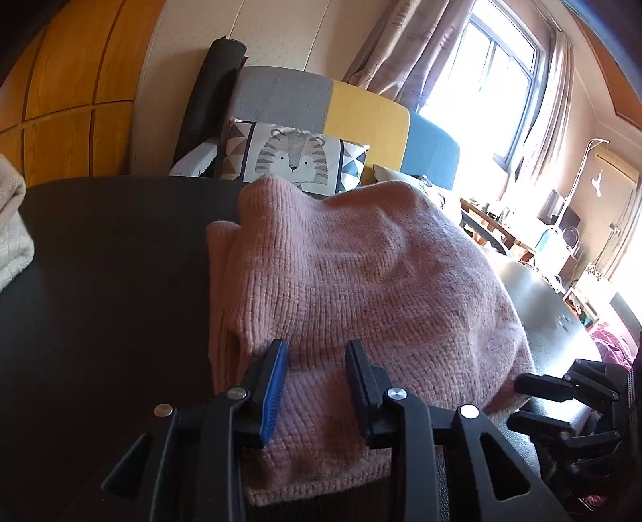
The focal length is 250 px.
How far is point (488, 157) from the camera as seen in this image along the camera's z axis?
4.129 feet

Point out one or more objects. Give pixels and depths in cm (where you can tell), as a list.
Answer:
- pink knit sweater [381,273]
- dark table [100,261]
- tiger cushion [292,157]: 72.1 cm

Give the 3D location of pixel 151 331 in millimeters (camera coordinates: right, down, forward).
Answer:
(-109, 35, 133)

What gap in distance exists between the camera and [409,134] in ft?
2.884

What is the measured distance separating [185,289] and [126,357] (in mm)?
73

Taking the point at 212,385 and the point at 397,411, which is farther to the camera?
the point at 212,385

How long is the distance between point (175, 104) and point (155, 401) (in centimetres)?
122.3

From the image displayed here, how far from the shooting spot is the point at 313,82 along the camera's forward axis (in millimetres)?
719

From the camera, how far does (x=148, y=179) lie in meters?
0.324

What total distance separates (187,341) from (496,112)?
206.6cm

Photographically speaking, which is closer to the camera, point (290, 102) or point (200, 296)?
point (200, 296)

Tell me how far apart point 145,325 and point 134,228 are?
14.3cm

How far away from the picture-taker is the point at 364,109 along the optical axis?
798 millimetres

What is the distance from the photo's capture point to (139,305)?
0.145 meters

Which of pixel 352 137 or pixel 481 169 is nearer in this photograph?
pixel 352 137

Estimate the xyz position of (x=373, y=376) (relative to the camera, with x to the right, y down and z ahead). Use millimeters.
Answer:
(22, 37, 86)

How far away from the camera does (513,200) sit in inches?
51.56

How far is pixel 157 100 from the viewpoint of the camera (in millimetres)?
728
